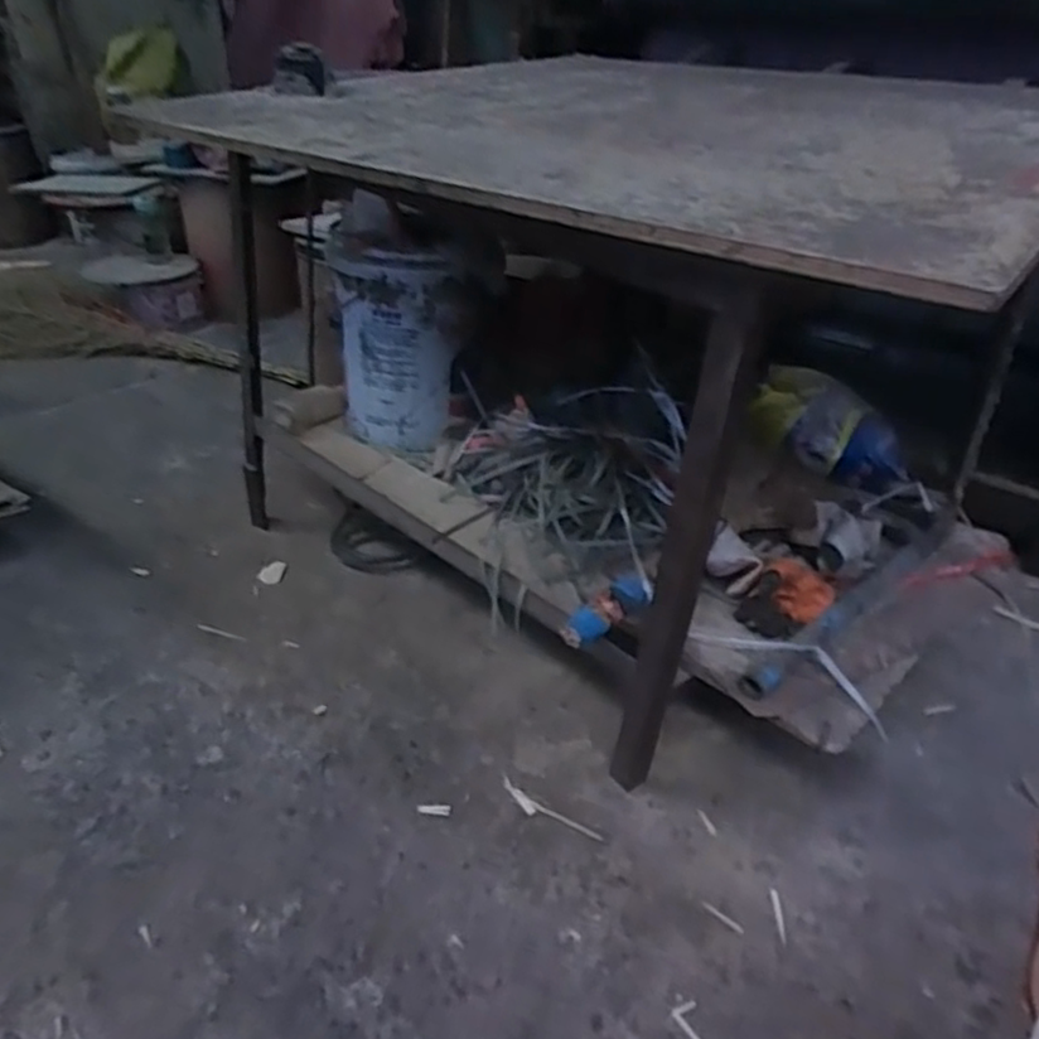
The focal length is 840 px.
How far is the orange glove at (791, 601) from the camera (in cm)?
118.9
